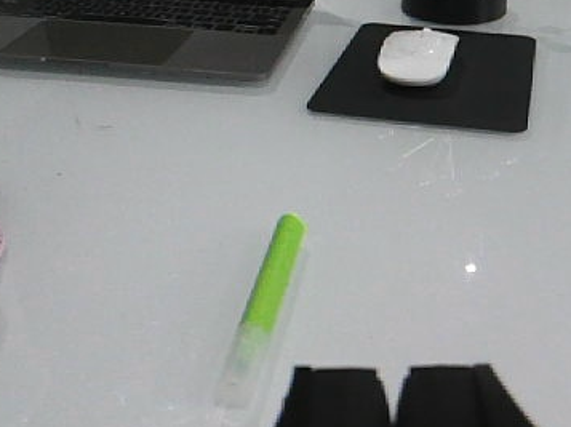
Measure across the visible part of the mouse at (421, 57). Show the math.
Real span ≈ 5.7 cm
Endpoints: (382, 48), (448, 64)
Span in the image = √((448 - 382)² + (64 - 48)²) = 68 px
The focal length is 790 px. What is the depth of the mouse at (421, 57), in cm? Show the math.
Distance = focal length · real span / span in the image = 790 · 5.7 / 68 = 66.2 cm
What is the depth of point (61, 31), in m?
0.69
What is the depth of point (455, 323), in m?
0.38
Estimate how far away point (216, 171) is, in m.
0.50
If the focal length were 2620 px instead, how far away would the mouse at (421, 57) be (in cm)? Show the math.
Distance = focal length · real span / span in the image = 2620 · 5.7 / 68 = 219.6 cm
